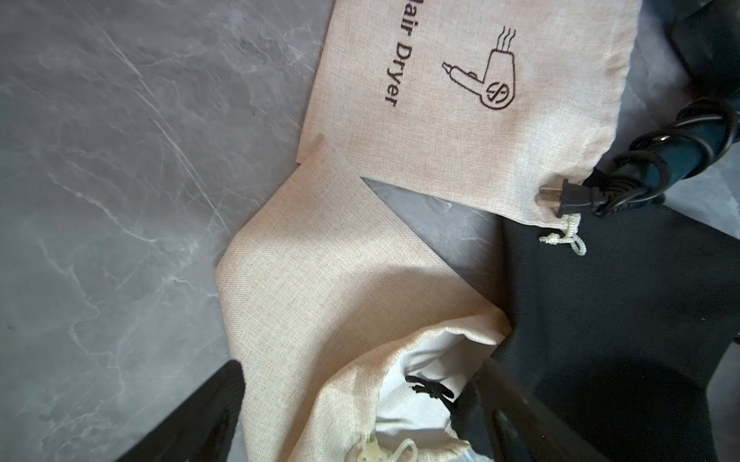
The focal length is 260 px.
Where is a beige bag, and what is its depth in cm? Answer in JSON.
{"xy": [466, 95], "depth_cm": 21.8}
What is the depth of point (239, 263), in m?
0.179
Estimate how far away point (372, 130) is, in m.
0.208
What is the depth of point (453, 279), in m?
0.209
